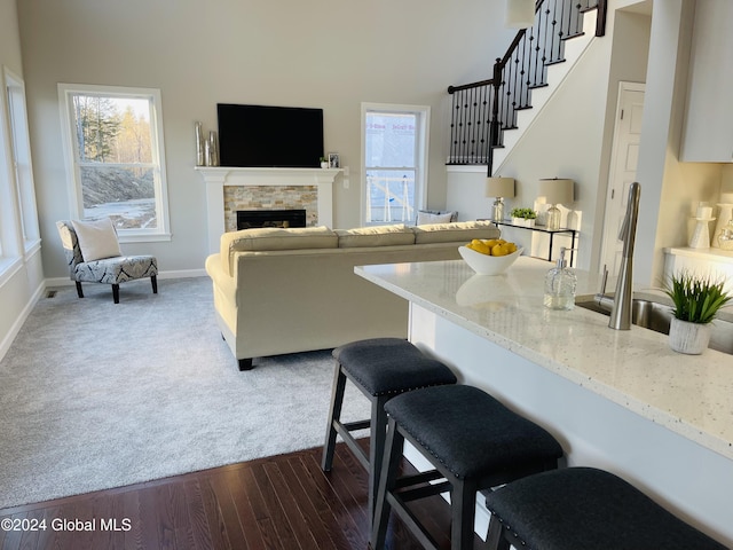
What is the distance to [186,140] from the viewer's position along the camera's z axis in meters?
6.75

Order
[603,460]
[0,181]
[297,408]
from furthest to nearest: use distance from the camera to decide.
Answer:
1. [0,181]
2. [297,408]
3. [603,460]

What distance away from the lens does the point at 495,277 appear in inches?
94.0

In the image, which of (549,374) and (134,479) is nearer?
(549,374)

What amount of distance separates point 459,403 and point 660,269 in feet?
9.53

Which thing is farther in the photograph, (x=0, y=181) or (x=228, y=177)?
(x=228, y=177)

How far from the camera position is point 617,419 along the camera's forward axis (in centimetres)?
152

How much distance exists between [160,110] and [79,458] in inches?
195

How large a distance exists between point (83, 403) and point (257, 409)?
3.52 ft

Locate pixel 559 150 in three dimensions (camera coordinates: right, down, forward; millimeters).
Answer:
(2126, -1369, 5996)

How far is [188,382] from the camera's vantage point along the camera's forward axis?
145 inches

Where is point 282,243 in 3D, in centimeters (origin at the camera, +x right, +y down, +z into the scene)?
(-58, -22, 375)

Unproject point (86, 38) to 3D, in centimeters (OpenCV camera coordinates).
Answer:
(-318, -269, 618)

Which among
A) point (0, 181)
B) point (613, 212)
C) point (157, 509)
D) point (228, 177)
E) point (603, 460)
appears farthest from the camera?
point (228, 177)

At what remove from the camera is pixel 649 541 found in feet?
3.80

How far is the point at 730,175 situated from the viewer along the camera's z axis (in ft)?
13.1

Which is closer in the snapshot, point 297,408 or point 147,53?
point 297,408

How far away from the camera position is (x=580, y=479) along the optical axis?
4.55 ft

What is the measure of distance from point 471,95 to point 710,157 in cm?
466

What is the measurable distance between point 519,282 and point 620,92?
4.01 m

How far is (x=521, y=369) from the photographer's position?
192 cm

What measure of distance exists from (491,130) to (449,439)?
6070mm

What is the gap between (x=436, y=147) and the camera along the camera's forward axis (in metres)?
8.14
